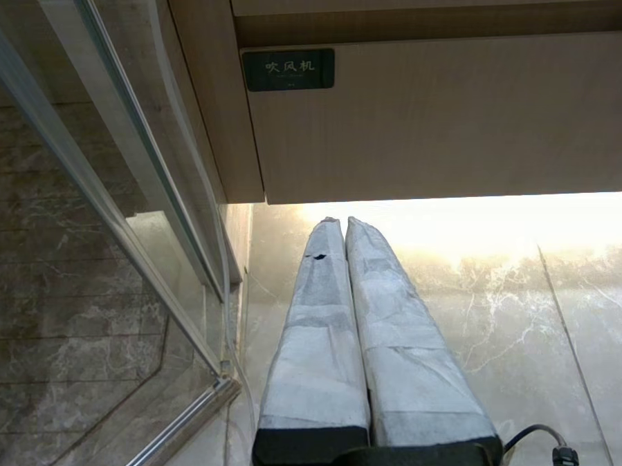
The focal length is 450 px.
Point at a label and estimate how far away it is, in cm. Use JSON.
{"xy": [290, 69], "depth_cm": 46.1}
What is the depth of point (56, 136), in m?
0.279
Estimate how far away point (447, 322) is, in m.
0.697
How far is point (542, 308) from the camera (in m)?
0.702
